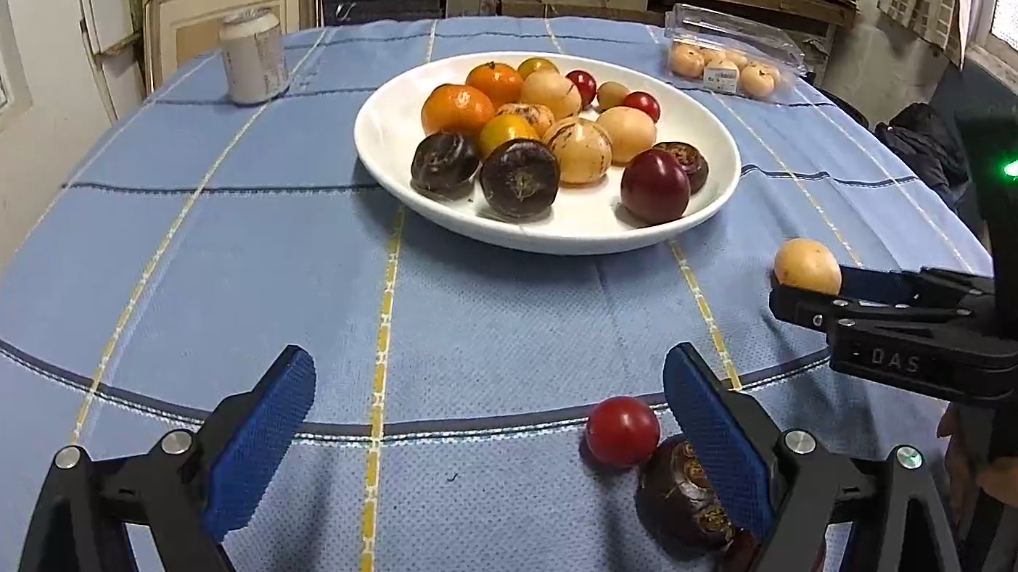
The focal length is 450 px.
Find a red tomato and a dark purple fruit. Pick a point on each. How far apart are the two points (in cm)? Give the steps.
Red tomato: at (623, 432), depth ≈ 13.8 cm
Dark purple fruit: at (522, 173), depth ≈ 23.0 cm
Difference across the image ≈ 10.3 cm
Depth difference = 23.0 - 13.8 = 9.2 cm
Distance = √(difference across the image² + depth difference²) = √(10.3² + 9.2²) = 13.8 cm
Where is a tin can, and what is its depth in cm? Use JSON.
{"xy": [252, 56], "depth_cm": 35.6}
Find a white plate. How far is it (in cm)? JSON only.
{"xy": [587, 219], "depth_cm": 24.8}
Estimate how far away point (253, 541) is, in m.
0.12
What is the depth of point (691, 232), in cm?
25.4
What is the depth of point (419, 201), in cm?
20.9
